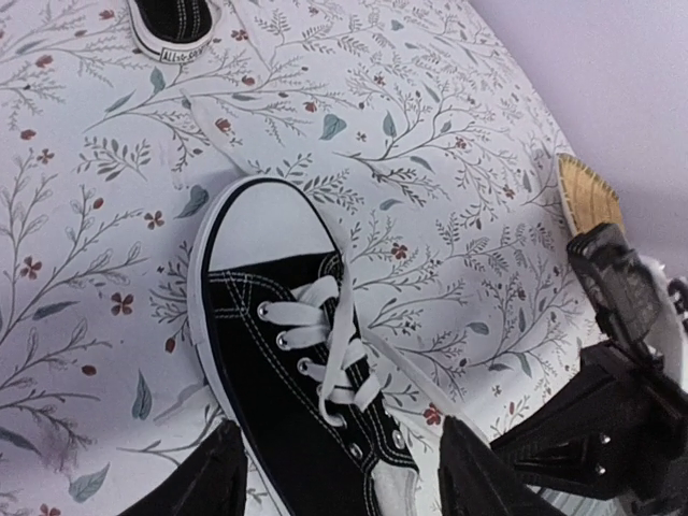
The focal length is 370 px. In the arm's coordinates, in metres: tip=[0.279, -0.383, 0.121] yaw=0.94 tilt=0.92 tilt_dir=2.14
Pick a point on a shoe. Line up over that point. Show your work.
Shoe: pixel (173, 29)
Spot straight below the gripper: (269, 420)
Error right in the image: about -0.098 m
Error up in the image: about 0.242 m
Image right, in the arm's axes = (cos(yaw), sin(yaw)) = (cos(0.94), sin(0.94)) = (0.590, 0.808)
Image up, in the arm's axes = (-sin(yaw), cos(yaw)) = (-0.808, 0.590)
Move = error right * image right + error up * image up = -0.098 * (0.590, 0.808) + 0.242 * (-0.808, 0.590) = (-0.253, 0.064) m
Target = tip + move = (0.279, -0.383) + (-0.253, 0.064) = (0.026, -0.319) m
Distance to move = sqrt((-0.253)^2 + 0.064^2) = 0.261 m
Already lined up (within 0.02 m)? 0.261 >= 0.02, so no
